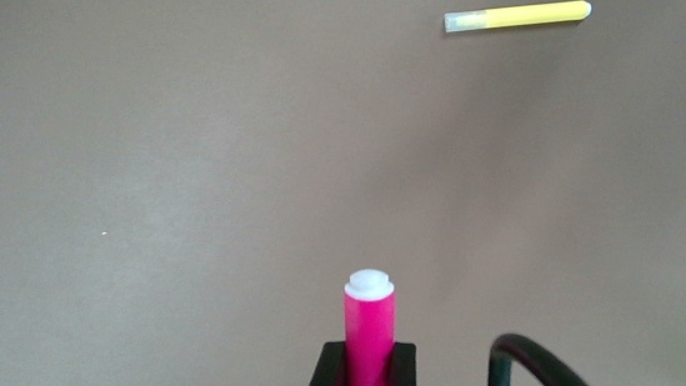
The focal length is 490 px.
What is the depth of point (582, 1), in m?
0.426
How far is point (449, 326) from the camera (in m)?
0.475
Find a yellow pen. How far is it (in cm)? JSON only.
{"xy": [567, 10], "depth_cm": 42.5}
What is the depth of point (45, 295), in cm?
41.1
